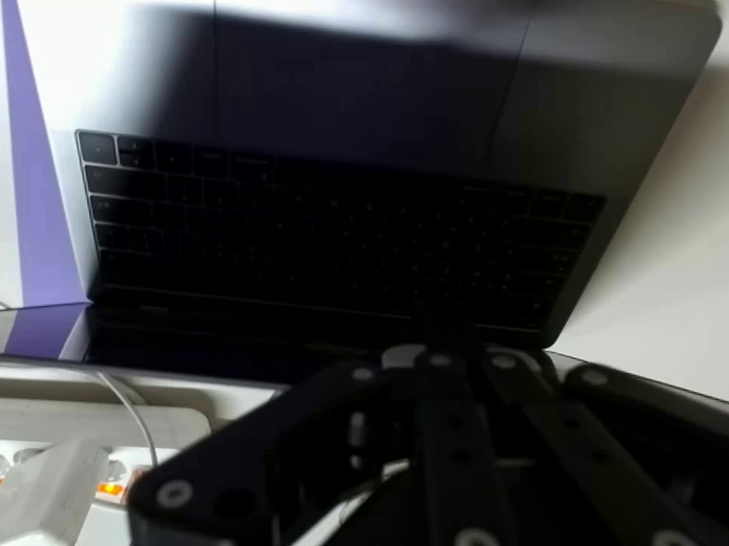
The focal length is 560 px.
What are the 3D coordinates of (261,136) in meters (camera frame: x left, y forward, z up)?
(0.051, 0.275, 0.068)

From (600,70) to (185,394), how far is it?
1.136 feet

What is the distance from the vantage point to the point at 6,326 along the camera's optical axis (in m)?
0.347

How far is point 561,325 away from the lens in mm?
356

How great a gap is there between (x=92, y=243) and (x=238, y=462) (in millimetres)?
265

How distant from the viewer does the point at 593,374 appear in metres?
0.123

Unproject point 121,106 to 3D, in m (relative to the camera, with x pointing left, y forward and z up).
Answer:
(0.117, 0.264, 0.080)

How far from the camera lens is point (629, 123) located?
0.277m

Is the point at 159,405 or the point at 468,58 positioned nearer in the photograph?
the point at 468,58

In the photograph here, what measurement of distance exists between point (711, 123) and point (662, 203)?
48 mm

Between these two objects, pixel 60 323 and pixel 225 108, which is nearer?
pixel 225 108

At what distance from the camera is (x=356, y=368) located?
0.120 meters

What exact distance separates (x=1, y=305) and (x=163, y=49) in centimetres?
21.9

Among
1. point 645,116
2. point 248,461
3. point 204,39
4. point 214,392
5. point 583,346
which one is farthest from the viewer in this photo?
point 214,392

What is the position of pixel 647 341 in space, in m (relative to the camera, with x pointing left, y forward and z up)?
(-0.192, 0.388, -0.047)

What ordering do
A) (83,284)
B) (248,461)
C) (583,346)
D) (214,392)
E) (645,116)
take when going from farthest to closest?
1. (214,392)
2. (583,346)
3. (83,284)
4. (645,116)
5. (248,461)

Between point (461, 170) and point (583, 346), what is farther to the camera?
point (583, 346)

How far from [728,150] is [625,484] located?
279mm

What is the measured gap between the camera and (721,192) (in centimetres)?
31.4

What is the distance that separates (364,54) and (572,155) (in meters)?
0.117

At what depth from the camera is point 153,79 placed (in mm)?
256

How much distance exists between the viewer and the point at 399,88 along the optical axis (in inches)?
10.35

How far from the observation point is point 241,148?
0.279 metres
